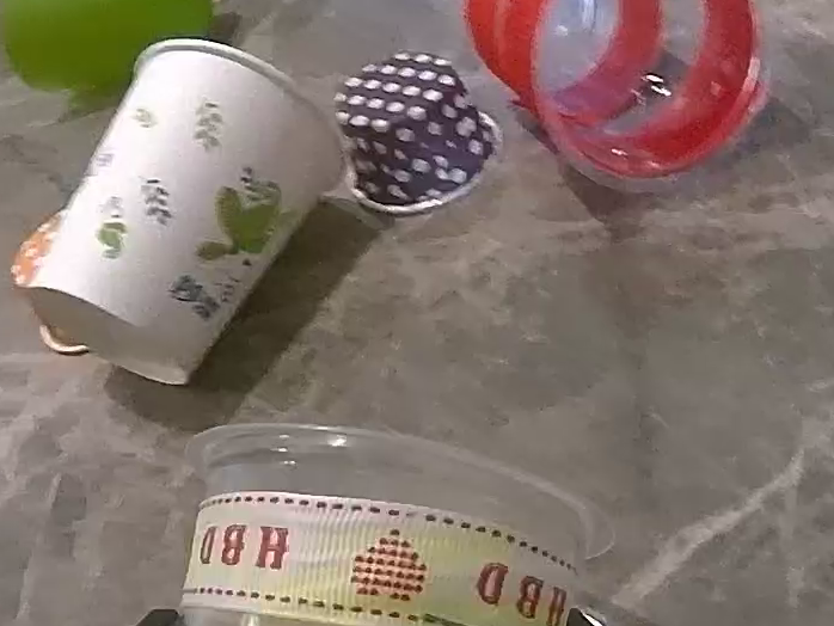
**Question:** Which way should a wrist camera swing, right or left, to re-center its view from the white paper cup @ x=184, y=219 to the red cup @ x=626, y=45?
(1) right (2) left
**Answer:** (1) right

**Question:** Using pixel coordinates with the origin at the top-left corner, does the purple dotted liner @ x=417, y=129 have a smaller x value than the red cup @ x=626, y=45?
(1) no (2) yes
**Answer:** (2) yes

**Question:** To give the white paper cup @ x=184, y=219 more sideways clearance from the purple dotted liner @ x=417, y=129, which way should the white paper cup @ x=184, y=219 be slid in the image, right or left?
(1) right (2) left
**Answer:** (2) left

